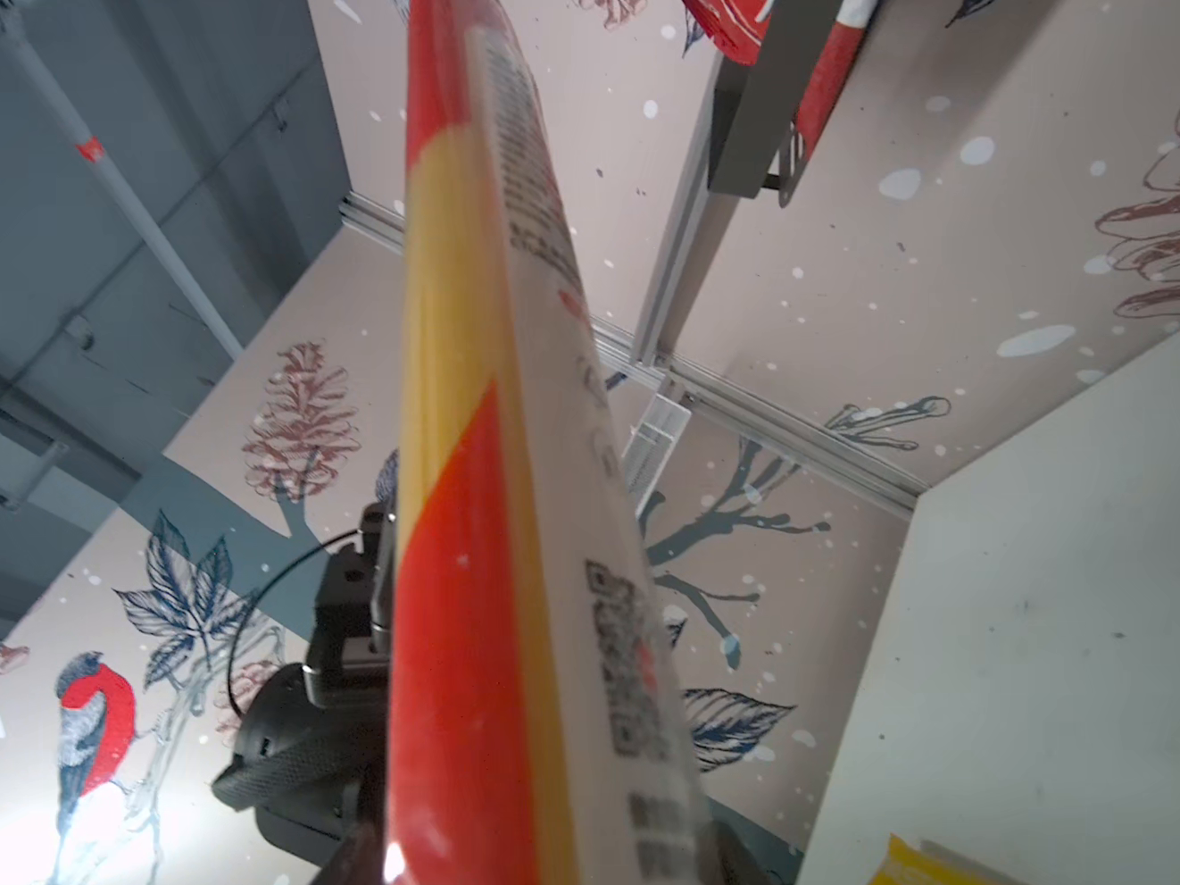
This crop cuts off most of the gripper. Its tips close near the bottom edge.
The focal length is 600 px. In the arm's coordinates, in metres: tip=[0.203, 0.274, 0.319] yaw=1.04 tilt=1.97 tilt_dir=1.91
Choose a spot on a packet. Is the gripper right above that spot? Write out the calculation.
Packet: pixel (502, 628)
Where the gripper would land: below the image
Error right in the image ≈ 0.022 m
Error up in the image ≈ -0.029 m (as if seen from straight overhead; perspective puts the point's pixel above the landing spot)
Image right, in the arm's axes = (cos(yaw), sin(yaw)) = (cos(1.04), sin(1.04)) = (0.506, 0.862)
Image up, in the arm's axes = (-sin(yaw), cos(yaw)) = (-0.862, 0.506)
Move = error right × image right + error up × image up = 0.022 × (0.506, 0.862) + (-0.029) × (-0.862, 0.506) = (0.036, 0.004) m
Target = tip + move = (0.203, 0.274) + (0.036, 0.004) = (0.239, 0.278) m
Length of the move = √(0.036² + 0.004²) = 0.036 m
Lined up (within 0.02 m)? 0.036 ≥ 0.02, so no
